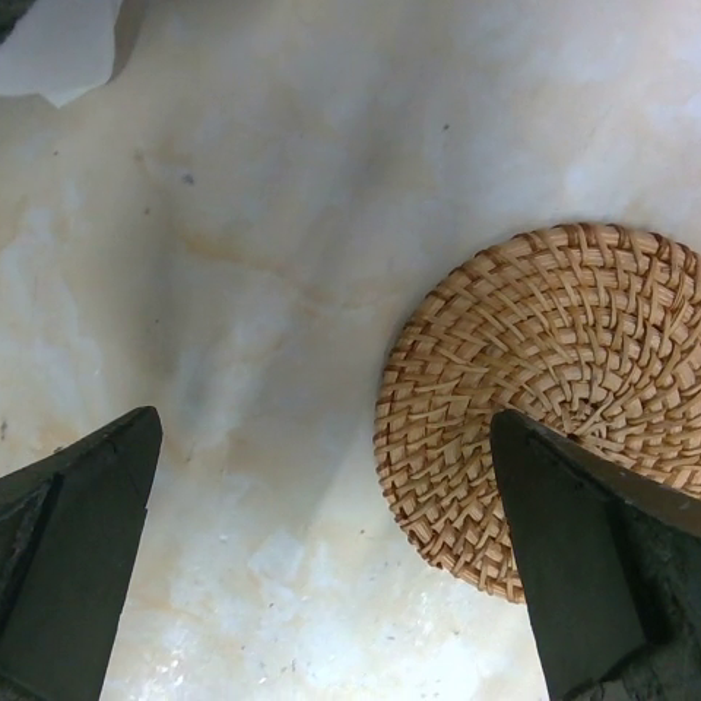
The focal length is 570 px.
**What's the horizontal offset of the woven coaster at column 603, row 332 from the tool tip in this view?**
Right: 2.8 in

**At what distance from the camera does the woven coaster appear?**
5.7 in

